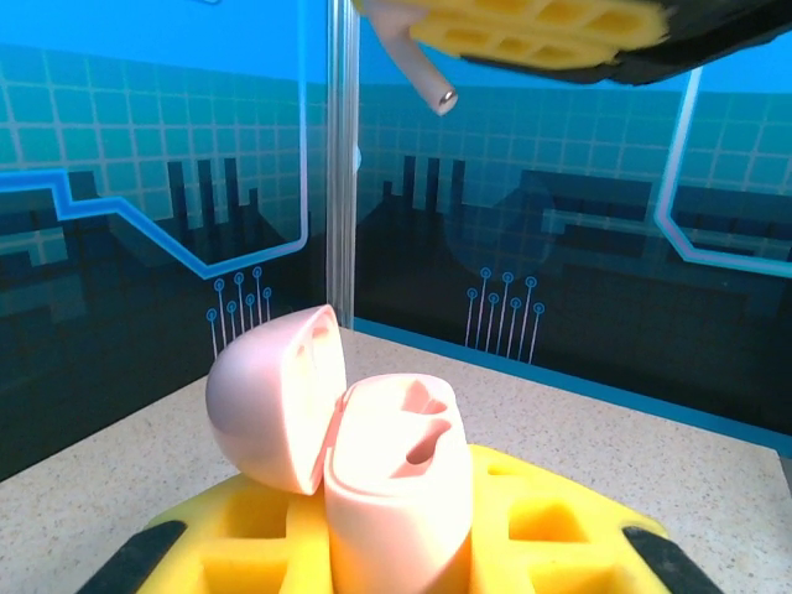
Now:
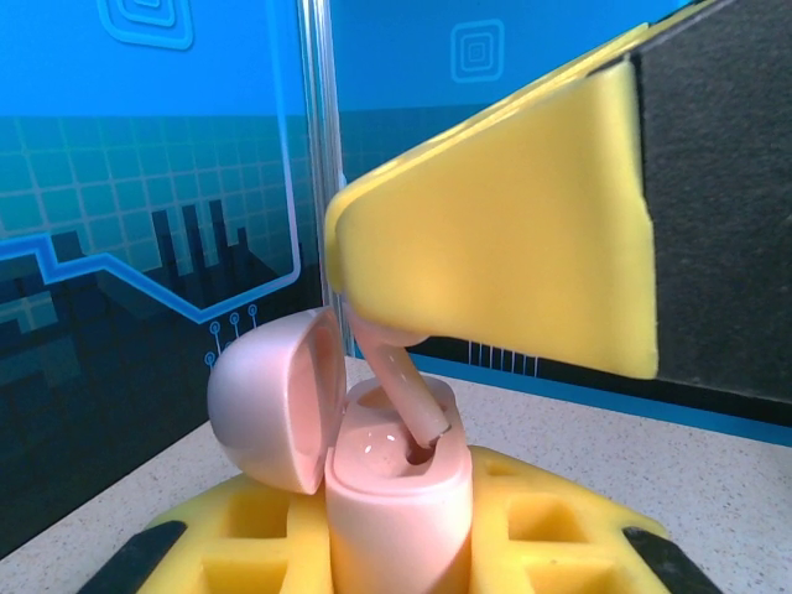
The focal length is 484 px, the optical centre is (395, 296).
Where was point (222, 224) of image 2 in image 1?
[235, 183]
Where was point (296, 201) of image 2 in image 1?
[309, 169]
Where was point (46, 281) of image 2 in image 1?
[59, 217]
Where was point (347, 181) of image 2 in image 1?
[361, 154]
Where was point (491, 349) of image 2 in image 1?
[489, 334]
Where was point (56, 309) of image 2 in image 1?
[67, 247]
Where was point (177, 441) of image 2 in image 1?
[173, 392]
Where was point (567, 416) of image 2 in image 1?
[558, 402]
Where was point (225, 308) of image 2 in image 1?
[231, 267]
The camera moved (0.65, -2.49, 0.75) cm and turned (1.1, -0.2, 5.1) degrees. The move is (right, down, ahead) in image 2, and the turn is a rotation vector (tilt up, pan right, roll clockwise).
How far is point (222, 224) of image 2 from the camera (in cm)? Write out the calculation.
In image 1: (235, 183)
Lens distortion: small
Without the rotation = (235, 183) rotated by (-1.1, 0.2, -5.1) degrees = (229, 207)
Shift in y = 207 - 224 = -17 px
Pixels from centre = 207 - 296 = -89 px
Depth = (focal length · move down - pixels from centre · move ahead) / shift = (484 · (-2.49) - (-89) · 0.75) / (-17) = (-1205.16 - (-66.75)) / (-17) = -1138.41 / (-17) = 67.0 cm
